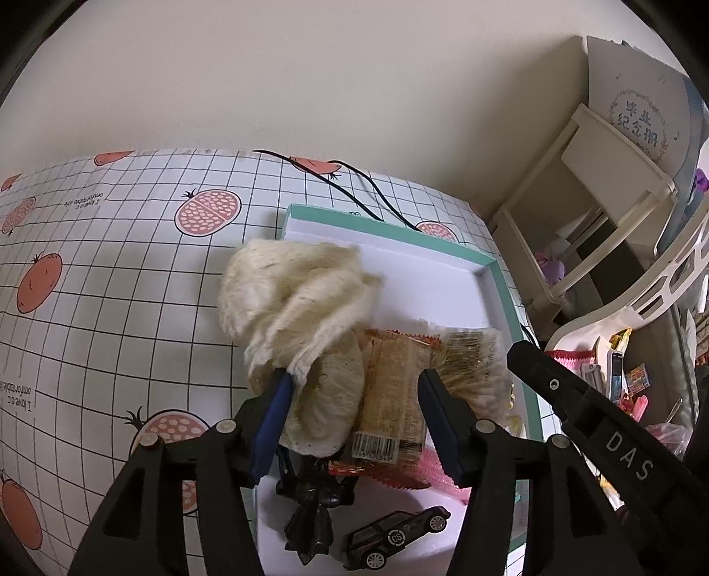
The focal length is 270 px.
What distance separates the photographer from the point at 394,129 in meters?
0.326

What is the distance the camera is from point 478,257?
277mm

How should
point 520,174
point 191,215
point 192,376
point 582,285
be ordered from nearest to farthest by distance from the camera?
point 192,376 → point 191,215 → point 520,174 → point 582,285

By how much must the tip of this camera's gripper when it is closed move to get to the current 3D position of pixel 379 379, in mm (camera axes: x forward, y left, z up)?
(15, -15, -6)

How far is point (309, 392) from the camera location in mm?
126

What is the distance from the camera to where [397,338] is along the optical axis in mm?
165

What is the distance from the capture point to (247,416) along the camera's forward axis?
3.10 inches

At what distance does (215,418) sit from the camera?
5.64 inches

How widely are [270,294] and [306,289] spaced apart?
1.8 cm

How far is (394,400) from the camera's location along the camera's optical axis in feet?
0.451

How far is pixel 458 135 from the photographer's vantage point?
1.093 ft

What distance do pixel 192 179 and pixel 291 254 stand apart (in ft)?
0.662

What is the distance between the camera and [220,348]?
0.549 feet

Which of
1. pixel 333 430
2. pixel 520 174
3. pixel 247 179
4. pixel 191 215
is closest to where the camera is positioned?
pixel 333 430

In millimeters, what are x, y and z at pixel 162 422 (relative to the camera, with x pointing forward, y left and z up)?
(128, 119, -74)

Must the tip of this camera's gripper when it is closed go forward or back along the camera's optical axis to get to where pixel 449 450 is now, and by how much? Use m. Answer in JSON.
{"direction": "back", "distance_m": 0.058}

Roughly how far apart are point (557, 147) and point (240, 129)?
1.662 feet

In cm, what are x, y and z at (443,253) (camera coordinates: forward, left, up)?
(27.2, -9.5, 5.4)

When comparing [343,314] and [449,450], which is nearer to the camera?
[449,450]

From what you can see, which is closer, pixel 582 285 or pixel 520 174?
pixel 520 174

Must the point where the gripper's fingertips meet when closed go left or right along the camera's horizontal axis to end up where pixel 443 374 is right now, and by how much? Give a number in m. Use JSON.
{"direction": "right", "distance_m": 0.059}

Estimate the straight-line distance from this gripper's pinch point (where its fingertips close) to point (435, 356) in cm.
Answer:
6.8

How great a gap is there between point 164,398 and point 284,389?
10.4 centimetres

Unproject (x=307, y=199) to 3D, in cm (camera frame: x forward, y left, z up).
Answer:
(27.3, 4.9, 11.3)

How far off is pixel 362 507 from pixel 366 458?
60mm

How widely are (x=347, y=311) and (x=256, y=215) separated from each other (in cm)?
16.9

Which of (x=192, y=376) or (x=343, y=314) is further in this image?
(x=192, y=376)
